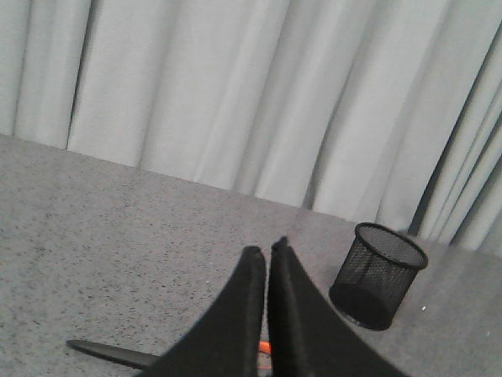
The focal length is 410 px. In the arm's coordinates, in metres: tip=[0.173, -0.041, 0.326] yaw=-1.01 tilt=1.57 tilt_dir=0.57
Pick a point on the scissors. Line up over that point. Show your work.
Scissors: at (110, 354)
Going straight down, the gripper lands: below the picture
Error right in the picture ≈ -0.050 m
Error up in the picture ≈ 0.159 m
Picture right, in the arm's axes = (cos(yaw), sin(yaw)) = (cos(-1.01), sin(-1.01)) = (0.532, -0.847)
Picture up, in the arm's axes = (-sin(yaw), cos(yaw)) = (0.847, 0.532)
Move = error right × picture right + error up × picture up = -0.050 × (0.532, -0.847) + 0.159 × (0.847, 0.532) = (0.108, 0.127) m
New position = tip + move = (0.173, -0.041) + (0.108, 0.127) = (0.281, 0.086) m
Distance to move = √(0.108² + 0.127²) = 0.167 m
Lined up to begin with (within 0.02 m)? 0.167 ≥ 0.02, so no
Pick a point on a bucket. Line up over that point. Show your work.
Bucket: at (378, 274)
Going straight down, the gripper lands: below the picture
Error right in the picture ≈ 0.193 m
Error up in the picture ≈ 0.296 m
Picture right, in the arm's axes = (cos(yaw), sin(yaw)) = (cos(-1.01), sin(-1.01)) = (0.532, -0.847)
Picture up, in the arm's axes = (-sin(yaw), cos(yaw)) = (0.847, 0.532)
Move = error right × picture right + error up × picture up = 0.193 × (0.532, -0.847) + 0.296 × (0.847, 0.532) = (0.353, -0.006) m
New position = tip + move = (0.173, -0.041) + (0.353, -0.006) = (0.526, -0.047) m
Distance to move = √(0.353² + (-0.006)²) = 0.353 m
Lined up to begin with (within 0.02 m)? 0.353 ≥ 0.02, so no
